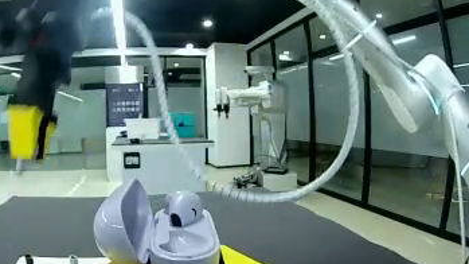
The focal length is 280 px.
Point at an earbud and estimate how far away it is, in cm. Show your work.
Pixel: (184, 204)
Edge pixels: (184, 191), (184, 226)
Size in pixels = 226 − 191 = 35 px
Actual size ≈ 1.4 cm
Distance from the camera = focal length × actual size ÷ size in pixels = 280 × 1.4 ÷ 35 = 11.2 cm
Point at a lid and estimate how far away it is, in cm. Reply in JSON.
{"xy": [125, 214], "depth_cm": 9.5}
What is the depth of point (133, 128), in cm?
274.7
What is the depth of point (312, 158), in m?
3.43
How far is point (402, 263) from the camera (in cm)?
26.6
